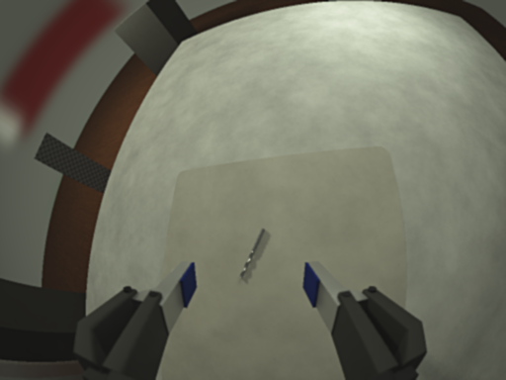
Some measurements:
Input: Give me the in-plane correction for aiming the gripper at the spot at column 201, row 352. (in inches)
Output: left 2.2 inches; down 5.0 inches
Input: Let me know if the spot at column 126, row 279 or the drill bit is nearer to the fingertips.
Output: the drill bit
Input: How far forward along the gripper's axis does the spot at column 201, row 352 sit relative to the gripper's fingertips? (in inches)
Output: about 1.5 inches
Input: Determine the displacement, expressed in the gripper frame, that brings the fingertips to the spot at column 293, row 210. (in inches)
Output: right 1.7 inches; up 1.4 inches; forward 2.8 inches
